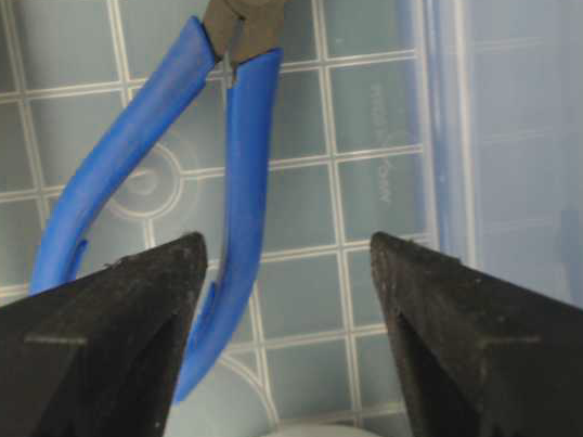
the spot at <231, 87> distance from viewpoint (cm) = 17.2
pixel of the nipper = <247, 156>
